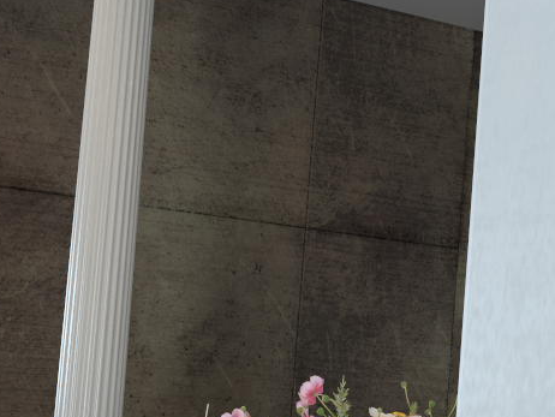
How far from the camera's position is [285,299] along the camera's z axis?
425 cm

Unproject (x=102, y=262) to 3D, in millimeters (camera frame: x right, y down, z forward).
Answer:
(-440, 137, 2699)

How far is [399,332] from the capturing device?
4452mm

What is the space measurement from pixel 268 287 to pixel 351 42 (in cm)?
108

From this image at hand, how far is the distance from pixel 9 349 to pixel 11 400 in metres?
0.18

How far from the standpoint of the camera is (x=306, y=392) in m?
1.13

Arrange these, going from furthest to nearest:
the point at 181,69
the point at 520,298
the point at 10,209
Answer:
1. the point at 181,69
2. the point at 10,209
3. the point at 520,298

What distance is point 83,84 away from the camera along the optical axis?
401cm

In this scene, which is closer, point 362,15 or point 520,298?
point 520,298

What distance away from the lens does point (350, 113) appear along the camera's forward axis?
14.6 ft

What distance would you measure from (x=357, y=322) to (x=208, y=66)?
3.91ft

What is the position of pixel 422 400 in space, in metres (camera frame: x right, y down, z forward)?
(0.62, 0.82, 4.47)

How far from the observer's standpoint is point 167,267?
407 cm

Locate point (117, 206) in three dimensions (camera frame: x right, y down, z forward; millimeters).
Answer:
(-407, -4, 2730)

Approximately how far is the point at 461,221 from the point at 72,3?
185cm

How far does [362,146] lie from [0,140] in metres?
1.46

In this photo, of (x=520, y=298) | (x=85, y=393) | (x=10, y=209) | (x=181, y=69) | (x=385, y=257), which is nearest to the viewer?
(x=520, y=298)

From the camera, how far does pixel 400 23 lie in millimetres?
4593

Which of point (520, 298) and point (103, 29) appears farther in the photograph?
point (103, 29)

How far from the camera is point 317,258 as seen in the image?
14.2 feet

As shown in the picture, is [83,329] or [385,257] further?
[385,257]

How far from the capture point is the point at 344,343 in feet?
14.3

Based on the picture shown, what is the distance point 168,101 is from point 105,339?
64.4 inches
